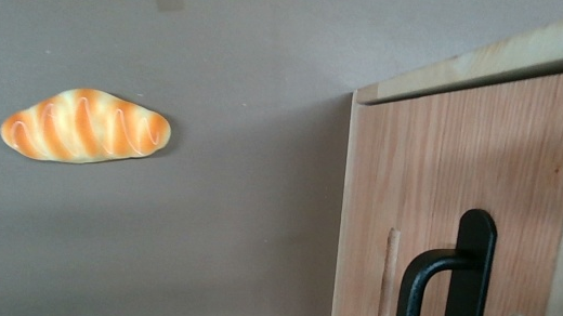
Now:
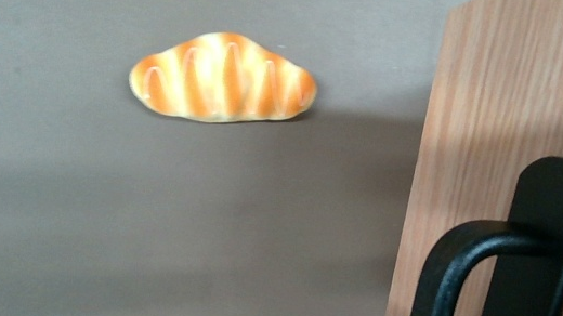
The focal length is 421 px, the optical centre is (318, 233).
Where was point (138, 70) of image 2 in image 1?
[6, 125]
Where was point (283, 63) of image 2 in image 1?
[133, 110]
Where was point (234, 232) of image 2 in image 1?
[117, 255]
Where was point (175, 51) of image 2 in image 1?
[36, 107]
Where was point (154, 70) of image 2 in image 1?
[19, 124]
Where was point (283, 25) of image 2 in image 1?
[138, 77]
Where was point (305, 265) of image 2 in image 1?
[187, 281]
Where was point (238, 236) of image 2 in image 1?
[121, 258]
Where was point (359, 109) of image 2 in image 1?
[218, 142]
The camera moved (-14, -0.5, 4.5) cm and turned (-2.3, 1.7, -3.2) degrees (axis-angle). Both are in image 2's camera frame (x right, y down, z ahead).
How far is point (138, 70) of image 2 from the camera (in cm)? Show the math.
In image 1: (6, 125)
Lens distortion: small
Without the rotation = (6, 125) rotated by (2.3, -1.7, 3.2) degrees = (-11, 86)
Parallax in x = -11 − 138 = -149 px
Pixels from centre = -11 − 318 = -329 px
Depth = (focal length × move right − pixels from centre × move ahead) / parallax = (421 × (-14) − (-329) × 4.5) / (-149) = (-5894 − (-1480.5)) / (-149) = -4413.5 / (-149) = 29.6 cm
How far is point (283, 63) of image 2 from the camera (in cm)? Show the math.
In image 1: (133, 110)
Lens distortion: small
Without the rotation = (133, 110) rotated by (2.3, -1.7, 3.2) degrees = (123, 79)
Parallax in x = 123 − 283 = -160 px
Pixels from centre = 123 − 318 = -195 px
Depth = (focal length × move right − pixels from centre × move ahead) / parallax = (421 × (-14) − (-195) × 4.5) / (-160) = (-5894 − (-877.5)) / (-160) = -5016.5 / (-160) = 31.4 cm
